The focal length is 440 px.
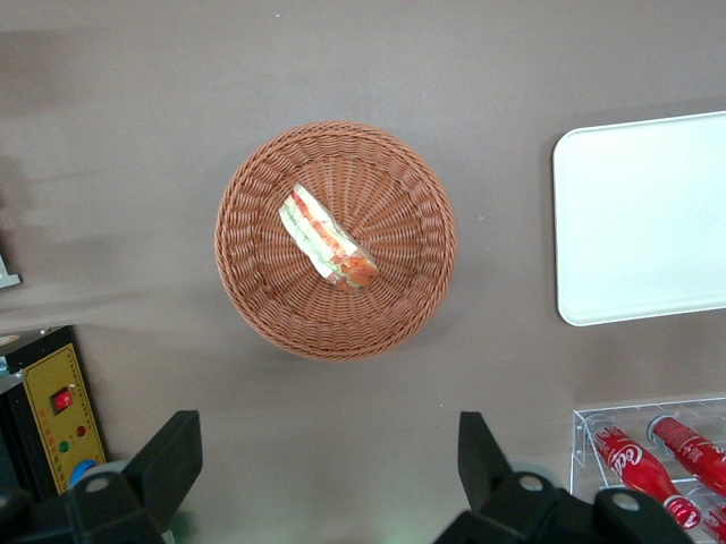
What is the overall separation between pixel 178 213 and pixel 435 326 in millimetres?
376

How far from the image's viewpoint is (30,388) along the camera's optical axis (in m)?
0.511

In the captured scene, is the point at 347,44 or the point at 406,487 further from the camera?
the point at 406,487

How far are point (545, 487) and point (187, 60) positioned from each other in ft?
1.964

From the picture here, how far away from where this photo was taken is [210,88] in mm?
545

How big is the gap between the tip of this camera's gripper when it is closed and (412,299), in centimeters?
41.7

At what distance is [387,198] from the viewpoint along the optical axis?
565mm

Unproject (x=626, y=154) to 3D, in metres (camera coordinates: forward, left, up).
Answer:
(0.571, -0.340, 0.161)

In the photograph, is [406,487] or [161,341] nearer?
[161,341]

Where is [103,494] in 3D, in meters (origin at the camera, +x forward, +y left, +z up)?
(0.101, 0.061, -0.050)

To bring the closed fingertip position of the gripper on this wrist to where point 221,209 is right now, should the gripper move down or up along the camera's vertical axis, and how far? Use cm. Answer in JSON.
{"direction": "up", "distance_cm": 13.4}

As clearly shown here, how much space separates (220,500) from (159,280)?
34.6 centimetres

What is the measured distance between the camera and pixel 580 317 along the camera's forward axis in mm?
613

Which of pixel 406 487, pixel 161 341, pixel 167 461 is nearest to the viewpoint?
pixel 167 461

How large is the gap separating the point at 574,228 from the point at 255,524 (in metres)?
0.638

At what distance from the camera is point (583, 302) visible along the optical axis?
2.000 feet

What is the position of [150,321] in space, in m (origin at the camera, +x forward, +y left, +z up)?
(0.603, 0.297, -0.060)

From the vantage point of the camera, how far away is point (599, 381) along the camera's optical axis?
2.092 ft

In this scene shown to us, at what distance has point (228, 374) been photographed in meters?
0.622

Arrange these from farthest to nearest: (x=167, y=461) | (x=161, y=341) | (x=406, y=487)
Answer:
(x=406, y=487) > (x=161, y=341) > (x=167, y=461)

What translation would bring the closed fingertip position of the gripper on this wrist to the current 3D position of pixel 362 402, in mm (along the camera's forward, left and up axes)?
(472, -7, -128)

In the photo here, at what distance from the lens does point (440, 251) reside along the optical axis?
1.796 ft

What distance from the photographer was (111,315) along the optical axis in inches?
23.61

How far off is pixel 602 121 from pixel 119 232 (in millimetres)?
647

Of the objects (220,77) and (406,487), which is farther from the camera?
(406,487)

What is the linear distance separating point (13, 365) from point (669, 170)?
32.99 inches

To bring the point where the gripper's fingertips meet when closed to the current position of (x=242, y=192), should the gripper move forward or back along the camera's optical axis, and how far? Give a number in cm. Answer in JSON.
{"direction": "forward", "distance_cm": 36.4}
